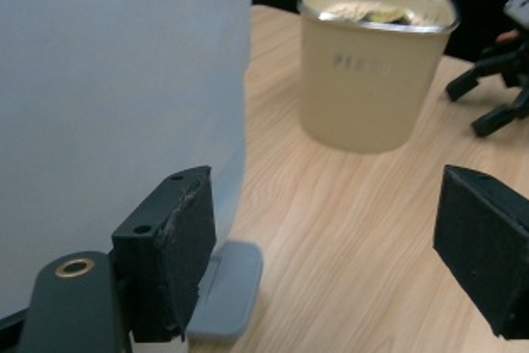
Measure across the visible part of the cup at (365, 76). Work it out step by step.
Actual span ≈ 12.2 cm
Edges: (302, 76), (433, 76)
Span in the image = 433 - 302 = 131 px
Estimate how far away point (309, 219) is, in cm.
31.9
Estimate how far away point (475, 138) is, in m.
0.424
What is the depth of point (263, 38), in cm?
58.8
